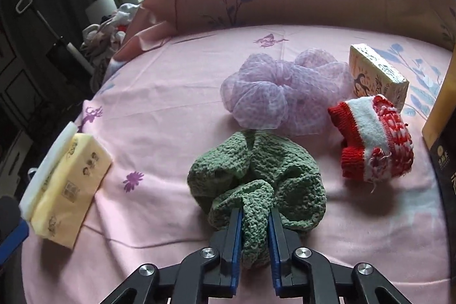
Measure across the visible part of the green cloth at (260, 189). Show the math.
Real size: about 8.0 cm
Opposite edges: (212, 225), (309, 153)
Size in pixels = sqrt((309 - 212)^2 + (225 - 153)^2) = 121 px
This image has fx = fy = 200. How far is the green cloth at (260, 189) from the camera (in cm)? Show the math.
Depth = focal length * real size / size in pixels = 200 * 8.0 / 121 = 13.2 cm
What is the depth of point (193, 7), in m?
0.386
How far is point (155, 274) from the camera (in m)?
0.063
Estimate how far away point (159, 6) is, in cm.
37.0
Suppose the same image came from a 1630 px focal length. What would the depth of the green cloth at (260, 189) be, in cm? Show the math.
Depth = focal length * real size / size in pixels = 1630 * 8.0 / 121 = 107.8 cm
